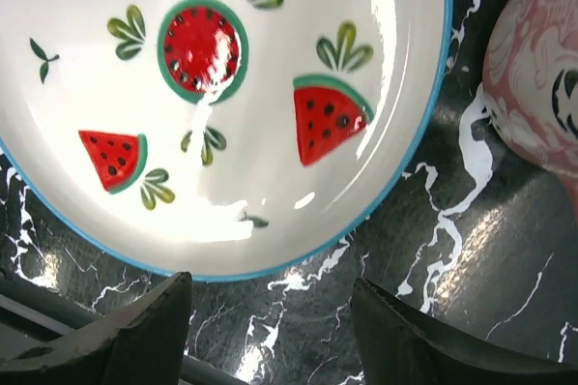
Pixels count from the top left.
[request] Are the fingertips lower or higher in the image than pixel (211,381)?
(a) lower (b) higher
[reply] b
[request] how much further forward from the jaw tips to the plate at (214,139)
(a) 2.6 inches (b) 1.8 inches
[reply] a
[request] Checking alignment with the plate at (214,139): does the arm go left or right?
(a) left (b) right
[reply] a
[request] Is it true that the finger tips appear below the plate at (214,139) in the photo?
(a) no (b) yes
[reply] b
